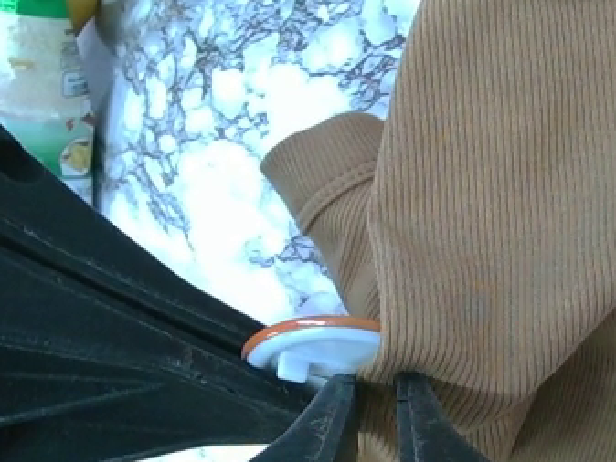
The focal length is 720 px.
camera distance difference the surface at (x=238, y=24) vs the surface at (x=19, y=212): 0.217 meters.
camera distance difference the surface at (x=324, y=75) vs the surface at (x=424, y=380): 0.150 meters.
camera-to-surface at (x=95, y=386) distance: 0.148 meters.
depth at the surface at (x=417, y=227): 0.147 meters.
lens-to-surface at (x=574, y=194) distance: 0.142 meters.
